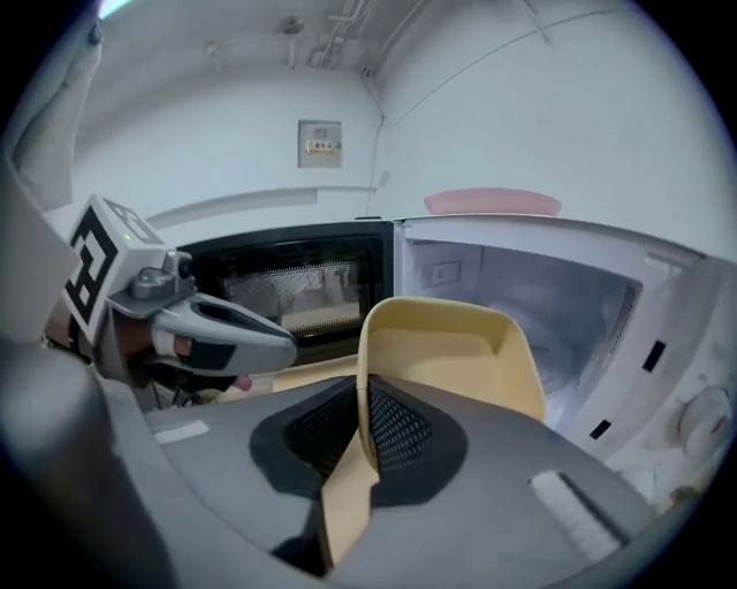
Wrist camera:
the depth at the container located at <455, 352>? Give it in inches. Tell me briefly.
Answer:
Estimated at 5.7 inches.
the depth at point <320, 337>? Give it in inches. Tell me briefly.
Answer:
Estimated at 11.7 inches.
the depth at point <309, 189>? Give it in inches. Tell me briefly.
Answer:
Estimated at 64.0 inches.
the depth at point <433, 247>? Give it in inches. Tell me briefly.
Answer:
Estimated at 12.5 inches.
